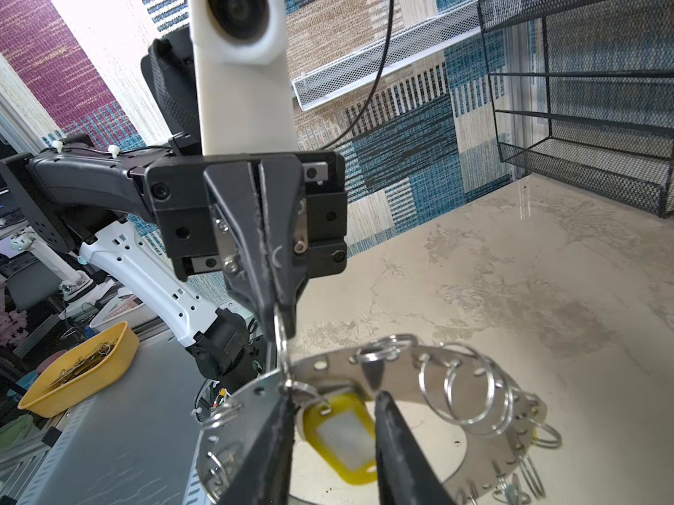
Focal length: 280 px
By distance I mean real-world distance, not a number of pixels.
distance from point (12, 46) to point (511, 251) is roughly 98.8 centimetres
Measured from the camera, point (11, 107) is 55.1 centimetres away.
The estimated depth of point (552, 227) from the camera is 54.3 centimetres.
Relative to the camera, point (281, 413) sits at a depth of 8.1 centimetres.
By my estimate, point (12, 46) is 51.3 centimetres from the camera.
